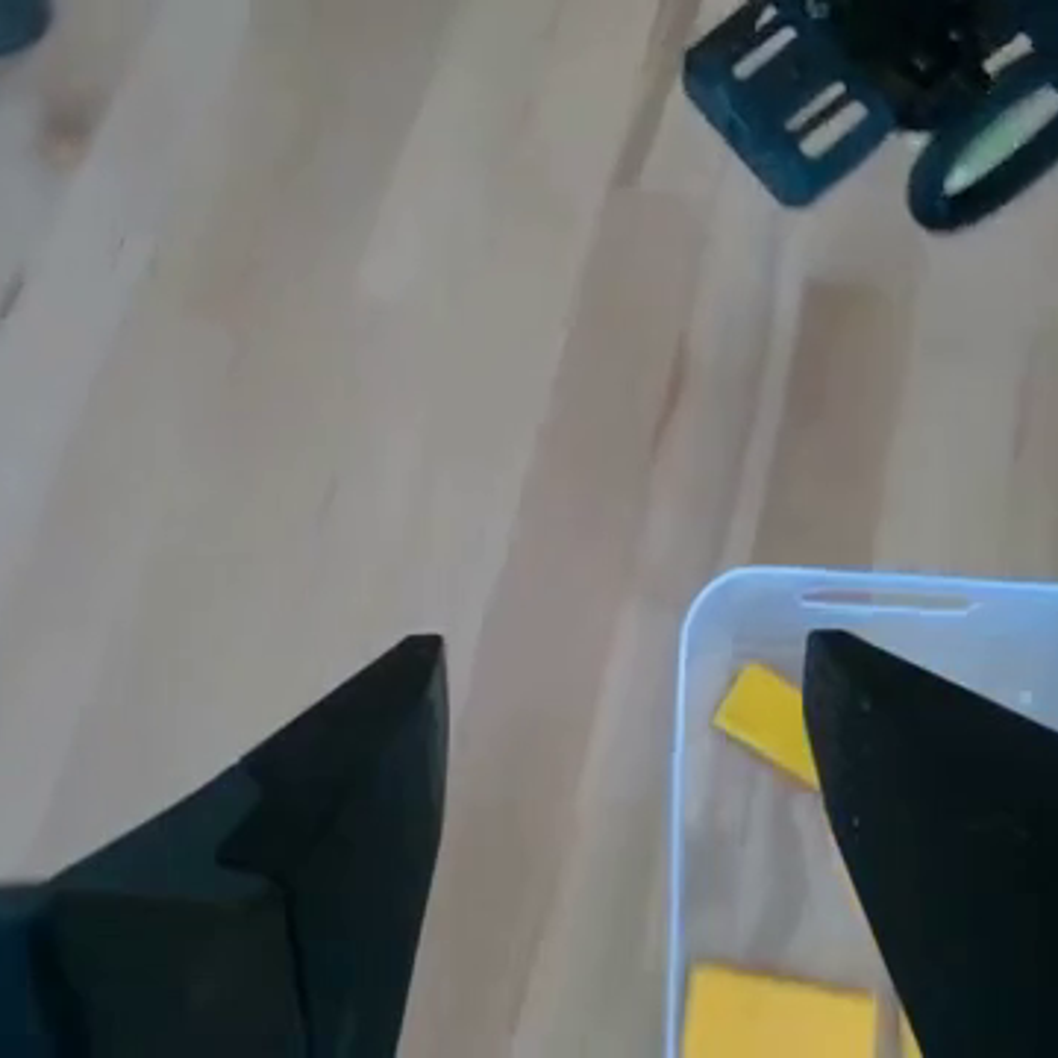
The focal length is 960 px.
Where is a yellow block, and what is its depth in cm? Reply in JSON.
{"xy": [742, 1003], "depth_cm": 31.4}
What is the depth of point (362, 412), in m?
0.396
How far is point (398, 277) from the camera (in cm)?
41.4
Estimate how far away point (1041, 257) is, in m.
0.415
